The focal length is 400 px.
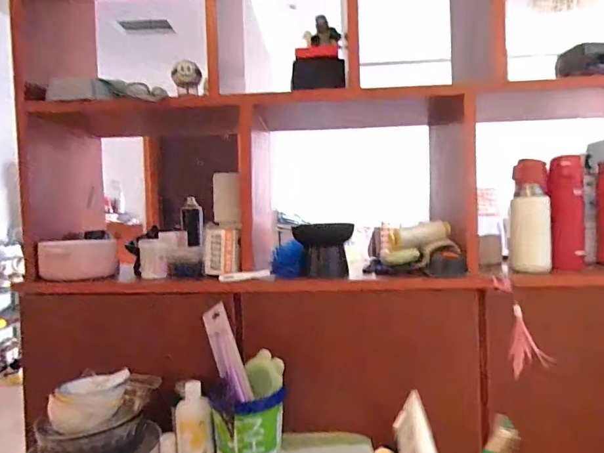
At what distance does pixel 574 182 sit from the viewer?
83.9 centimetres

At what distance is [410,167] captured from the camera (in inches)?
46.04

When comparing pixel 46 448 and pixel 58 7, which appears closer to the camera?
pixel 46 448

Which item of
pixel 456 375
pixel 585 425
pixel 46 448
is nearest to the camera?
pixel 46 448

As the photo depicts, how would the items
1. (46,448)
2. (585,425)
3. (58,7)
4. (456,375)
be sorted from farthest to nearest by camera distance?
(58,7)
(585,425)
(456,375)
(46,448)

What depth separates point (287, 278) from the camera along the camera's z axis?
0.841m

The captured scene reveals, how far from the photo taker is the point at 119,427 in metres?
0.684

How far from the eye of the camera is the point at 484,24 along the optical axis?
88.3 centimetres

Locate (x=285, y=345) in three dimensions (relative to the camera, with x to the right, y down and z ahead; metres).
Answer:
(-0.033, 0.241, 0.819)

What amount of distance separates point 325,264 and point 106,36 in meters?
0.935

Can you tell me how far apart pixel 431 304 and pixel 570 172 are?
0.404 metres

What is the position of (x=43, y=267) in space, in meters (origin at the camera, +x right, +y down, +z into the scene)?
(-0.558, 0.089, 0.871)

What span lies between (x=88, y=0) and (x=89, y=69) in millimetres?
189

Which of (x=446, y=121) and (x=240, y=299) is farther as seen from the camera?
(x=446, y=121)

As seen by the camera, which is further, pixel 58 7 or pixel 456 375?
pixel 58 7

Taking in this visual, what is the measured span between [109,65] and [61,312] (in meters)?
0.729

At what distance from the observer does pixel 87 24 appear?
1094 millimetres

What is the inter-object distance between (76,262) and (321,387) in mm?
618

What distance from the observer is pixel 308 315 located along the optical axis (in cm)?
82.9

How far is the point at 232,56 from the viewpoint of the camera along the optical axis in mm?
1078

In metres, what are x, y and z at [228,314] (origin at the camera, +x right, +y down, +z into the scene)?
(-0.143, 0.171, 0.788)

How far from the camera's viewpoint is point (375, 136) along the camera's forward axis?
1124 millimetres

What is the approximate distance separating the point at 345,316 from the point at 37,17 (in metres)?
0.972
